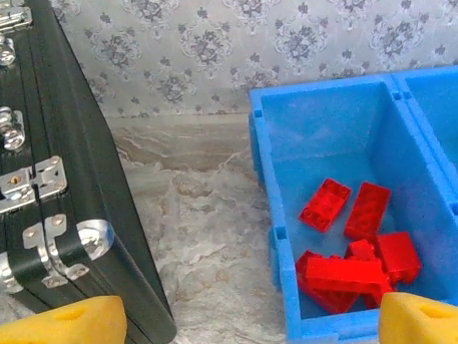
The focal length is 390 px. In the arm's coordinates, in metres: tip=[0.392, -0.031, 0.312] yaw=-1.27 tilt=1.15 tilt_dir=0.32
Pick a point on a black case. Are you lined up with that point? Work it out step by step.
Black case: at (70, 179)
Going straight down, the gripper lands: below the picture
Error right in the picture ~ -0.106 m
Error up in the picture ~ 0.106 m
Picture right, in the arm's axes = (cos(yaw), sin(yaw)) = (cos(-1.27), sin(-1.27)) = (0.296, -0.955)
Picture up, in the arm's axes = (-sin(yaw), cos(yaw)) = (0.955, 0.296)
Move = error right * picture right + error up * picture up = -0.106 * (0.296, -0.955) + 0.106 * (0.955, 0.296) = (0.070, 0.133) m
New position = tip + move = (0.392, -0.031) + (0.070, 0.133) = (0.462, 0.102) m
Distance to move = sqrt(0.070**2 + 0.133**2) = 0.150 m
Lined up (within 0.02 m)? 0.150 >= 0.02, so no
